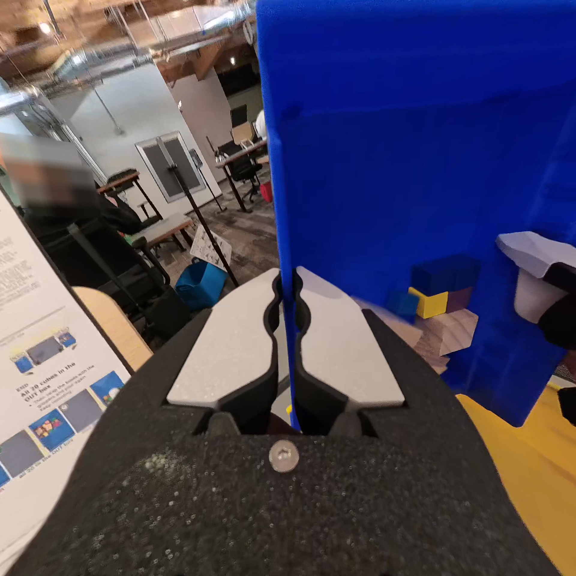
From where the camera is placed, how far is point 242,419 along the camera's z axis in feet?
0.233

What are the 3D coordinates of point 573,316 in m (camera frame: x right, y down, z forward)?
(0.178, 0.018, 0.151)

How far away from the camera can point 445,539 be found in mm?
39

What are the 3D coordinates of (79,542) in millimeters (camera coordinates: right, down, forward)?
(-33, 41, 39)

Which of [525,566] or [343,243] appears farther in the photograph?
[343,243]

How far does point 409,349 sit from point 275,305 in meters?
0.051

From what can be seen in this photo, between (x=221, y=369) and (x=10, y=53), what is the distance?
18.555 ft

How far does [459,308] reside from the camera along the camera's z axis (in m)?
0.235

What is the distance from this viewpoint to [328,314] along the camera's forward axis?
0.303 ft

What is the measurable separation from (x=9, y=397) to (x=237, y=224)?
3867 mm

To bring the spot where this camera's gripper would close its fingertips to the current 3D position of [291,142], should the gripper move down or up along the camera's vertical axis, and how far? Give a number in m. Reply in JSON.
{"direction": "up", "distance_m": 0.089}

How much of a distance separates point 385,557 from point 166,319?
1.607 m

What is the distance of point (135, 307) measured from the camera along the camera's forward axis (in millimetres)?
1567

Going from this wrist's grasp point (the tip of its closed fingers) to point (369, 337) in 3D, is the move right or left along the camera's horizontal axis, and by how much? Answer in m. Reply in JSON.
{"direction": "right", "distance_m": 0.029}

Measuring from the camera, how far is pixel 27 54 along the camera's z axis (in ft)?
11.879

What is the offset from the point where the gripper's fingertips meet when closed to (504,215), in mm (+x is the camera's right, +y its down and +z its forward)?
(177, -49, 52)

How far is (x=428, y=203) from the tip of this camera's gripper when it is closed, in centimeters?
14.3

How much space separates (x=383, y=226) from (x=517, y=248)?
0.095 meters

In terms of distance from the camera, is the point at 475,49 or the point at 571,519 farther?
the point at 571,519

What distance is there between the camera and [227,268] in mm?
1637

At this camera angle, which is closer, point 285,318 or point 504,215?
point 285,318

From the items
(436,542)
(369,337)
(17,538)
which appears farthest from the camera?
(17,538)

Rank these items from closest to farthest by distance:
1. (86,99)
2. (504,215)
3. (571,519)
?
(504,215) → (571,519) → (86,99)

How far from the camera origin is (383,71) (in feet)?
0.408

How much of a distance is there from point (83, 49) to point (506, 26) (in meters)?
5.606

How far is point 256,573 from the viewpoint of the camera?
0.036 m

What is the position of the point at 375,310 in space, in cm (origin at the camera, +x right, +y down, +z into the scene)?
(7.4, 1.9, 20.4)
